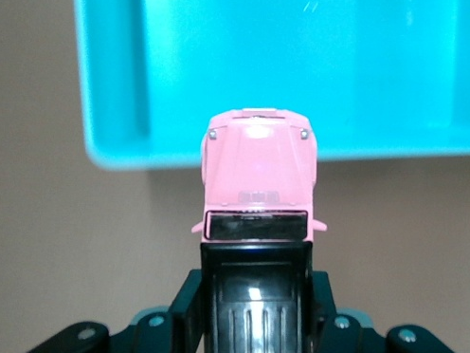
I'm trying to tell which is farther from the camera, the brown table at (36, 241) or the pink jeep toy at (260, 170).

the brown table

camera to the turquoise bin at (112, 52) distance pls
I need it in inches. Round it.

The turquoise bin at (112, 52) sits about 9 inches away.

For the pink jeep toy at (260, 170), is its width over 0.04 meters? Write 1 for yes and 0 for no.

1

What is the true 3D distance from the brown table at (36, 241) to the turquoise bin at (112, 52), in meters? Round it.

0.18 meters or so.

